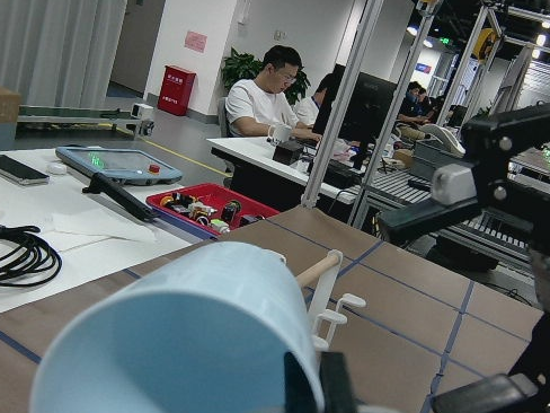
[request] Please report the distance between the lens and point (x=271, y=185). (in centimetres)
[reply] The camera is 209.6 centimetres from point (x=271, y=185).
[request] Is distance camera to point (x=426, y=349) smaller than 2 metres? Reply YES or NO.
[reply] YES.
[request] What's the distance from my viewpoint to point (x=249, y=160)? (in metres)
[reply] 2.109 metres from the camera.
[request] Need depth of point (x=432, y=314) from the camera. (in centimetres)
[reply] About 100.6 centimetres.
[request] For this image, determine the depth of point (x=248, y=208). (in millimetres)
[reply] Roughly 1418 millimetres.
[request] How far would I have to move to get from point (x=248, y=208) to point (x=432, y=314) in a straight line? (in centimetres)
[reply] My estimate is 59.3 centimetres.
